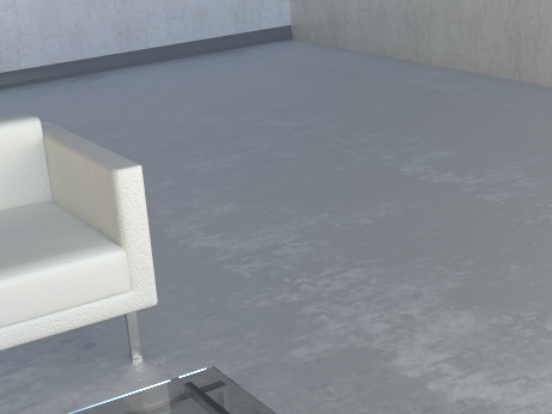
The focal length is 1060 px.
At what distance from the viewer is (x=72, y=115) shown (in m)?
6.54

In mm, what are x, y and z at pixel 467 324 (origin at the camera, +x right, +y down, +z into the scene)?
(588, 362, 3260)

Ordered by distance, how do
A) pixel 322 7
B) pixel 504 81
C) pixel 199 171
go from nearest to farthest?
1. pixel 199 171
2. pixel 504 81
3. pixel 322 7

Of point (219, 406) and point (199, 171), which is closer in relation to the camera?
point (219, 406)

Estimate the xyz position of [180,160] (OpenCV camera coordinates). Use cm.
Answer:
(-48, -23, 534)

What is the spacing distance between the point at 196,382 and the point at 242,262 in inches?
51.9

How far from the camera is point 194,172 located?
5111 millimetres

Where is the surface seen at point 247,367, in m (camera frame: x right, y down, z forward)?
(-0.08, 0.47, 3.09)

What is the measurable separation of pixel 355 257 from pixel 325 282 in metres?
0.25

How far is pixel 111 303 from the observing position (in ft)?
10.2

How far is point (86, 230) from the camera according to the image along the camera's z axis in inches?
126

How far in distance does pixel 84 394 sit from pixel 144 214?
1.77 ft

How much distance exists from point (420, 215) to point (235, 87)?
2.96 metres

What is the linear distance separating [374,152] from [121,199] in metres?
2.37

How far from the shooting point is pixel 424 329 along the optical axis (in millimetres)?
3250

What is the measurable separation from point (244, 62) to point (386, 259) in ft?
13.9

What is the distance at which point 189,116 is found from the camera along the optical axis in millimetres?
6273

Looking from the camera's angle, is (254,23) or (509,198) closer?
(509,198)

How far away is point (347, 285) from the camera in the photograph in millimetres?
3630

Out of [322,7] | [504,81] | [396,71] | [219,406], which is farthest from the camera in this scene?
[322,7]

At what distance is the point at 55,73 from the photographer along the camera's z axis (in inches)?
305

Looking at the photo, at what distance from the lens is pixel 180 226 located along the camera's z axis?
4.36 metres
